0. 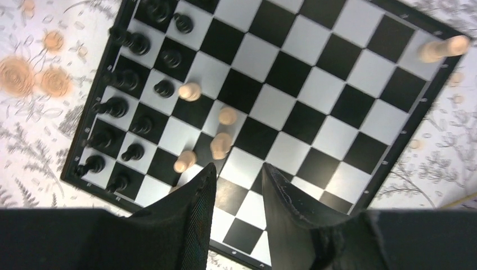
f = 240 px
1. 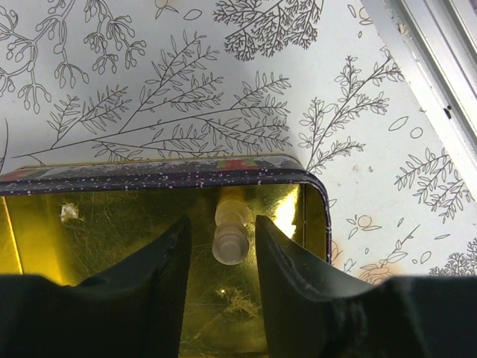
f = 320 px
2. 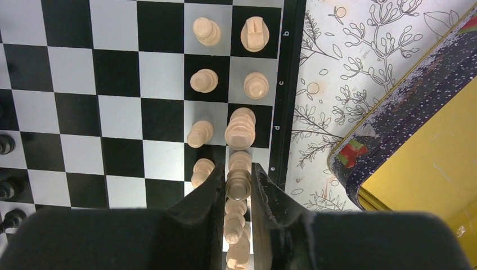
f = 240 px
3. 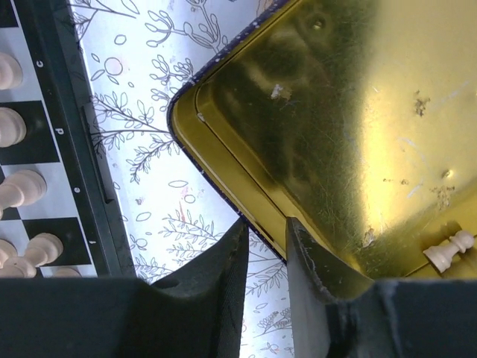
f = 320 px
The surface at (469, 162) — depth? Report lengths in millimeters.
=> 176 millimetres
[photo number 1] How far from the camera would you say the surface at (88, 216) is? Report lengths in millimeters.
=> 181 millimetres
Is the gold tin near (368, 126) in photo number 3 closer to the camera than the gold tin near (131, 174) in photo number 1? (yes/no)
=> no
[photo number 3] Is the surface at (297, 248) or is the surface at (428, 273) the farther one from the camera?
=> the surface at (428, 273)
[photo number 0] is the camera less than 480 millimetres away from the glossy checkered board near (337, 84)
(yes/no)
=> yes
